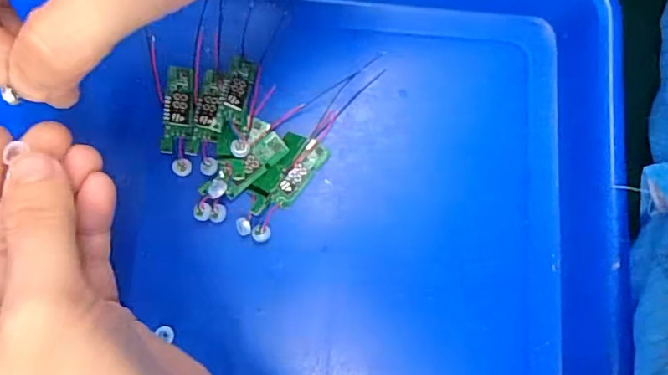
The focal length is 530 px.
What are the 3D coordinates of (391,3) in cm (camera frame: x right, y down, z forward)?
(2.9, -9.2, 26.7)

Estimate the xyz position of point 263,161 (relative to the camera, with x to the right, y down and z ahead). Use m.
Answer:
(-0.032, -0.011, 0.239)

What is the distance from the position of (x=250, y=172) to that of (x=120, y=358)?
11.5cm

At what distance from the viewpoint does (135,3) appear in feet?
0.476

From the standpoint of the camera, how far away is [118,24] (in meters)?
0.146

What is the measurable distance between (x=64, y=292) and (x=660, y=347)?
190 mm

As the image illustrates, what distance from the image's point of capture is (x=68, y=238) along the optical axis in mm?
152

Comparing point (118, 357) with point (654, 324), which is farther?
point (654, 324)

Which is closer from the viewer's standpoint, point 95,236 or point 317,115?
point 95,236

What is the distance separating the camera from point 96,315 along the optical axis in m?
0.141

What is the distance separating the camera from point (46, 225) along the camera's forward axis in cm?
15.1

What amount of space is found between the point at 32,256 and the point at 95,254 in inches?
1.58

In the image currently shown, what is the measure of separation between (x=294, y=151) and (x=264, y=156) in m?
0.014

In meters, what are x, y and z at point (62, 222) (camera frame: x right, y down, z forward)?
(-0.079, 0.010, 0.155)

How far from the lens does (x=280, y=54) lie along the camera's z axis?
26.2cm

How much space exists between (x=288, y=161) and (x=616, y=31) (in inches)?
6.50

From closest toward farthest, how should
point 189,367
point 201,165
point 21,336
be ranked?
1. point 21,336
2. point 189,367
3. point 201,165

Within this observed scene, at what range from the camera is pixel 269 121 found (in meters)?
0.251

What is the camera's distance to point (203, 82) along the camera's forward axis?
0.826 feet

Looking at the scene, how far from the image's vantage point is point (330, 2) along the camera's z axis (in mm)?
265

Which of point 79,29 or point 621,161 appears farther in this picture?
point 621,161

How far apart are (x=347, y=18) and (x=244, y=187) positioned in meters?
0.101

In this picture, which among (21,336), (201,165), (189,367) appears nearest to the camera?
(21,336)
